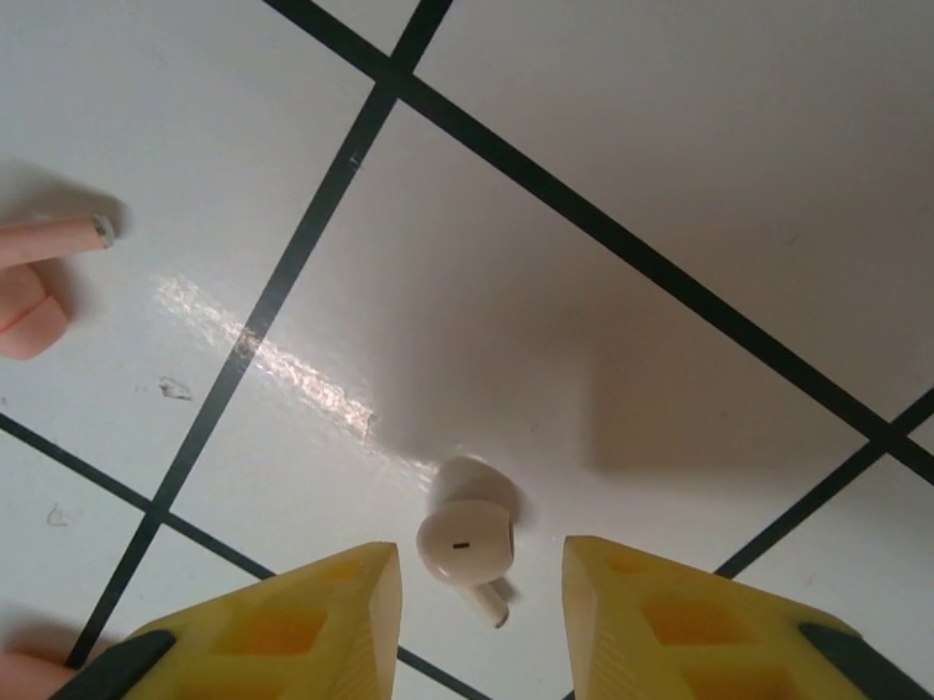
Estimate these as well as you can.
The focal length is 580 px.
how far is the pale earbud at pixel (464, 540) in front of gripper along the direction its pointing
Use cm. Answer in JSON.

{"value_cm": 0.5}

